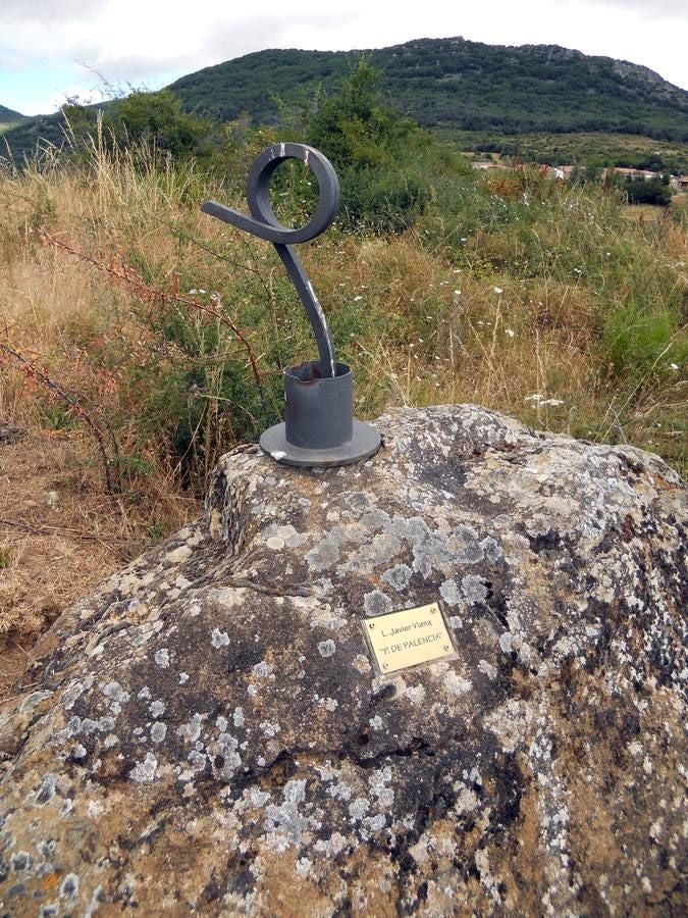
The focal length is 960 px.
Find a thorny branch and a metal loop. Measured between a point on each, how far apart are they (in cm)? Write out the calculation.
Thorny branch: at (160, 298), depth ≈ 183.4 cm
Metal loop: at (284, 235), depth ≈ 112.3 cm
Gap across the image ≈ 28.4 cm
Depth gap = 183.4 - 112.3 = 71.1 cm
Straight-line distance = √(gap across the image² + depth gap²) = √(28.4² + 71.1²) = 76.6 cm
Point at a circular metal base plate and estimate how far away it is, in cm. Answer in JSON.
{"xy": [321, 457], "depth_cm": 115.5}
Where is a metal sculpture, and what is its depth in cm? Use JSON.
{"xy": [314, 378], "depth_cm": 117.4}
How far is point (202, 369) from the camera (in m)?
1.765
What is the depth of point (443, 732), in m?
0.961
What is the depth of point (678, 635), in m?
1.098
